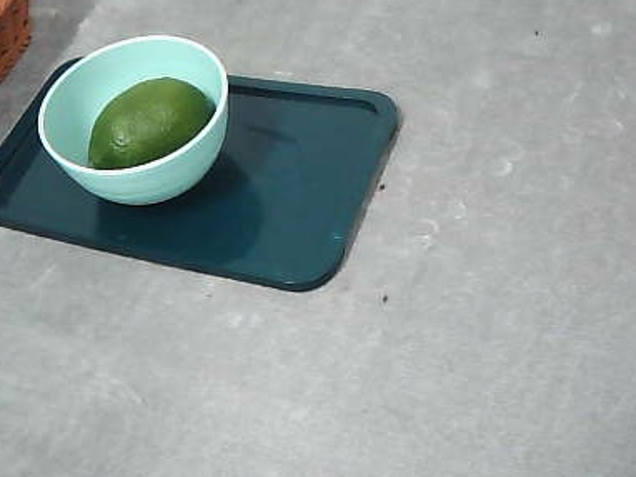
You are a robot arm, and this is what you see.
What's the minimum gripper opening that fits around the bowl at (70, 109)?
11.6 centimetres
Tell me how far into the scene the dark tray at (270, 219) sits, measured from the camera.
46.7 centimetres
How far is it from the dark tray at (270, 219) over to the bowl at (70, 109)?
14.9 centimetres
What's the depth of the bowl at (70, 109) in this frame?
48.5 centimetres
